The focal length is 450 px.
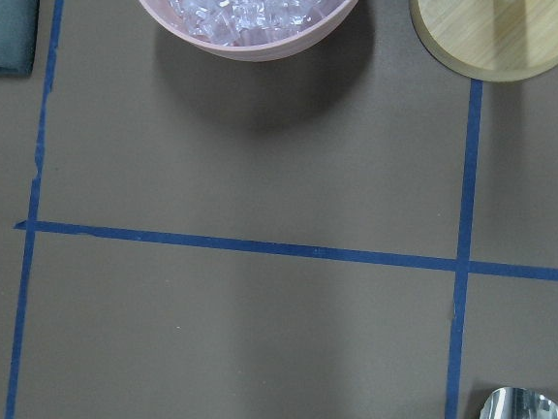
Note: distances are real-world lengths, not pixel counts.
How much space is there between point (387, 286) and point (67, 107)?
34.6 centimetres

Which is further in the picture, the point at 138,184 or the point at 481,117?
the point at 138,184

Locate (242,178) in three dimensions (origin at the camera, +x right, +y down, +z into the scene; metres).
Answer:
(-0.033, -0.028, 0.407)

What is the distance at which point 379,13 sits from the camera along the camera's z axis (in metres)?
0.397

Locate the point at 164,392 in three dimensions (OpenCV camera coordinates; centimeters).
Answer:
(-10.4, 16.6, 40.5)

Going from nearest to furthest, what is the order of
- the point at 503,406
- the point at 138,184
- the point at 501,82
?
1. the point at 503,406
2. the point at 501,82
3. the point at 138,184

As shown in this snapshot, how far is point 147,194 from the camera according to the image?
42.0 centimetres

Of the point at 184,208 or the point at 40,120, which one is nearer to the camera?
the point at 184,208

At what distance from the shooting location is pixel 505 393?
0.352m

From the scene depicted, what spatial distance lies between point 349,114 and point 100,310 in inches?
11.47

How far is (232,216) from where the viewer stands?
1.331ft

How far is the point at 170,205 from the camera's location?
1.364ft

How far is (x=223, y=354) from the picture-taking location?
1.308 ft

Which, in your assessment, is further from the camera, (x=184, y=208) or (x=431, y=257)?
(x=184, y=208)

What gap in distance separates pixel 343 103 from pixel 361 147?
0.043 m

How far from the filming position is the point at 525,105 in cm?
37.3

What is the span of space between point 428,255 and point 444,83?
14.7 cm

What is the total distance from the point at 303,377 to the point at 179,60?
31.0 centimetres

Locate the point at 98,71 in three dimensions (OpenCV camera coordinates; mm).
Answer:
(-175, -134, 437)

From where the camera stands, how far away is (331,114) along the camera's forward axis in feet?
1.305

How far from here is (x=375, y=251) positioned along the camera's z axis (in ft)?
1.259

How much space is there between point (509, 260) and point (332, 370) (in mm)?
174

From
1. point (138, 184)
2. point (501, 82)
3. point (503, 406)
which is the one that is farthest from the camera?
point (138, 184)
